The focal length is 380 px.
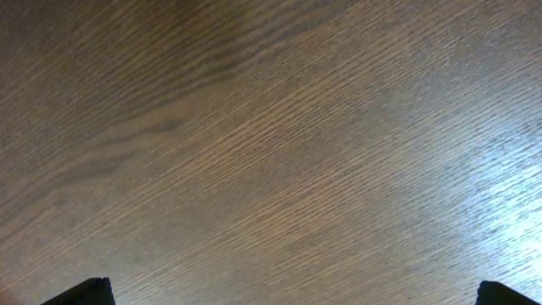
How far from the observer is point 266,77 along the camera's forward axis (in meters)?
0.209

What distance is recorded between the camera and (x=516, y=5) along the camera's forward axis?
0.181 meters

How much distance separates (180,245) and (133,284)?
0.165 feet

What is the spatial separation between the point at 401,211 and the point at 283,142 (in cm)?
8.1

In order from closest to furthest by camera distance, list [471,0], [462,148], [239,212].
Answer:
[471,0] < [462,148] < [239,212]

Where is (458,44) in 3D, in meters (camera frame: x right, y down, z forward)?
(0.097, -0.055, 0.190)

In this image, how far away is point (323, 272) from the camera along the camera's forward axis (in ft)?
0.789

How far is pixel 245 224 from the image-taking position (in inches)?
9.38

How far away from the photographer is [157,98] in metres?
0.222

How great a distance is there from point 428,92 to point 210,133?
0.124 m

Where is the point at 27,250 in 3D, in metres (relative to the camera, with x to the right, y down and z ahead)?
(-0.170, 0.069, 0.270)

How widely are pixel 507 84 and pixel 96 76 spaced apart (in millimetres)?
227

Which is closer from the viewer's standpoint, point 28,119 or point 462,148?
point 462,148

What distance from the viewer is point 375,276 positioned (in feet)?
0.774

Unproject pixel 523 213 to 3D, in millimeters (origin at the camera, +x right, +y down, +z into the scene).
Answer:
(147, 36, 210)

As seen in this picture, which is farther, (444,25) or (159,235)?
(159,235)

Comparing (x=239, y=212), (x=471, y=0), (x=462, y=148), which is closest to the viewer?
(x=471, y=0)

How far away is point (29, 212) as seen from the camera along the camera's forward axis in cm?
26.0

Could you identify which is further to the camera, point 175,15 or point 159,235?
point 159,235

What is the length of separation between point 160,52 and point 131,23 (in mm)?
22

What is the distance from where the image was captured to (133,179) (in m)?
0.241

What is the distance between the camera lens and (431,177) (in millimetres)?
212

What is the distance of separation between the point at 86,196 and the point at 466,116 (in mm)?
235
